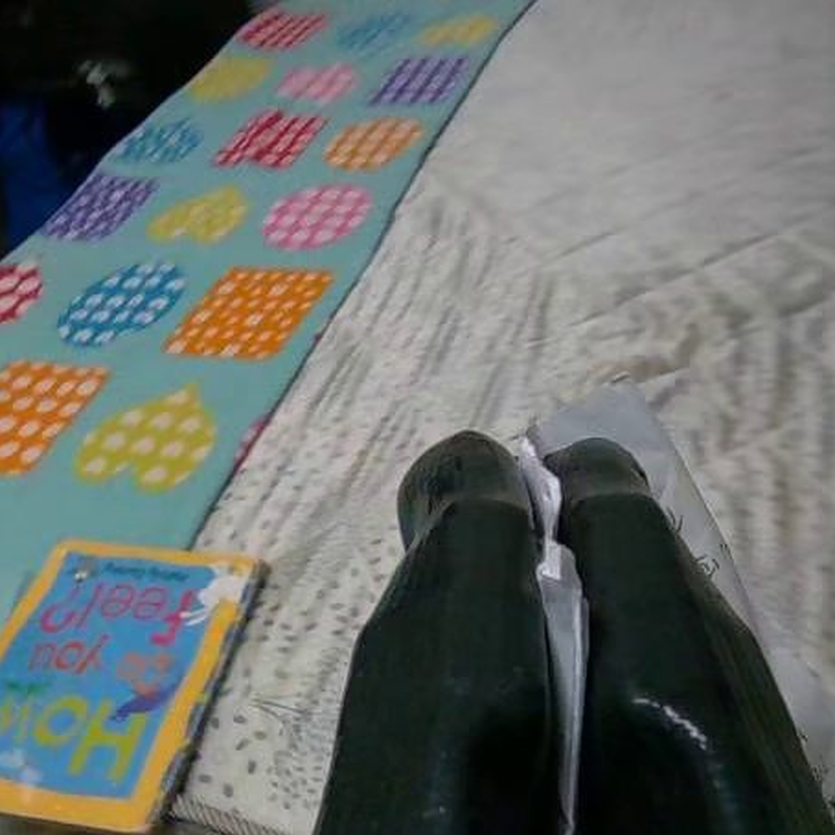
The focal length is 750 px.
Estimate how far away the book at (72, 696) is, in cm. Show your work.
Actual span ≈ 18.2 cm
Edge pixels: (23, 815), (135, 549)
Apparent span = √((135 − 23)² + (815 − 549)²) = 289 px
Distance from the camera = focal length × actual span ÷ apparent span = 750 × 18.2 ÷ 289 = 47.2 cm
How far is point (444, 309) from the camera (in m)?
0.699
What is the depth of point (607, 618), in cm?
6.4
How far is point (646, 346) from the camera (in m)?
0.623
